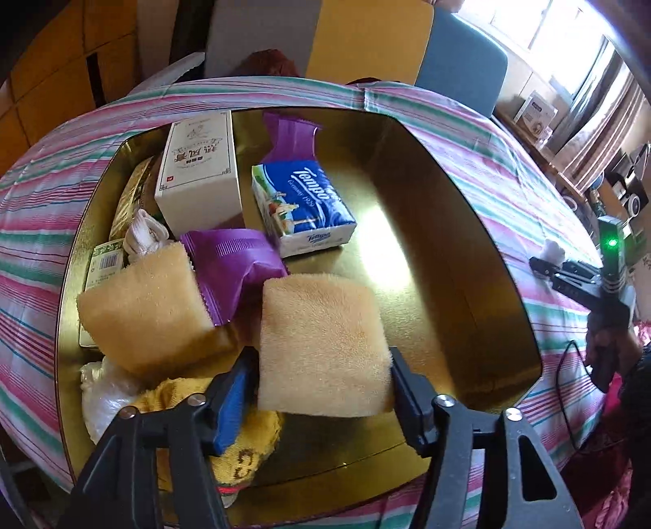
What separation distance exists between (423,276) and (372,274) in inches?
1.79

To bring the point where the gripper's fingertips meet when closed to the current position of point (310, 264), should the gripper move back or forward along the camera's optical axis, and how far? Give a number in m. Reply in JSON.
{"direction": "forward", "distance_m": 0.046}

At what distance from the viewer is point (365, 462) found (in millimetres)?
122

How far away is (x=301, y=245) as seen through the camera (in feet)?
0.514

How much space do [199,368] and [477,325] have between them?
20.4 centimetres

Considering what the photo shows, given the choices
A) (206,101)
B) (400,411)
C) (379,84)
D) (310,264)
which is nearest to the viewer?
(400,411)

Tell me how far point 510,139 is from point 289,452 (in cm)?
68.2

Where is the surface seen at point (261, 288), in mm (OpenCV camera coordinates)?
(-32, 2, 133)

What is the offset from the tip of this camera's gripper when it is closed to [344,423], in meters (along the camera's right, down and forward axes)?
(0.015, 0.048, 0.002)

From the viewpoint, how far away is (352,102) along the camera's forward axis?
330 mm

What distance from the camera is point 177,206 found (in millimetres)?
129

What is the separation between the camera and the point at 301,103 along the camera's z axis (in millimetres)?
302

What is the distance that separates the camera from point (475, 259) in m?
0.168

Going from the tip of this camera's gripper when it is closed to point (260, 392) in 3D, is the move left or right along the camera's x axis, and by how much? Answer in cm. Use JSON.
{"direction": "left", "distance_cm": 2.3}

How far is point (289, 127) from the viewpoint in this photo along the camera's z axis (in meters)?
0.188

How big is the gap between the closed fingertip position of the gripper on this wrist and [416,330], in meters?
0.079

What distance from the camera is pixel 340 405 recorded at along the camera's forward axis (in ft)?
0.299

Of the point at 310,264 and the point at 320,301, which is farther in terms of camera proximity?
the point at 310,264

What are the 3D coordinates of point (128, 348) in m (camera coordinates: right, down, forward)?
(-0.080, 0.027, 0.080)

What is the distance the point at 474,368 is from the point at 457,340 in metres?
0.028

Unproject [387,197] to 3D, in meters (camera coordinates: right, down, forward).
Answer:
(0.065, -0.084, 0.226)

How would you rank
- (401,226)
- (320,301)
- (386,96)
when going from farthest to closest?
(386,96) → (401,226) → (320,301)

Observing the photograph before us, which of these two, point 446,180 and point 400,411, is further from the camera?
point 446,180

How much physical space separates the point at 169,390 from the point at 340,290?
3.54 inches

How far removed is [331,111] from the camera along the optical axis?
0.672 feet

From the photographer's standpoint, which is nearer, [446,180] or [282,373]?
[282,373]

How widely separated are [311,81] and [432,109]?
8.79 inches
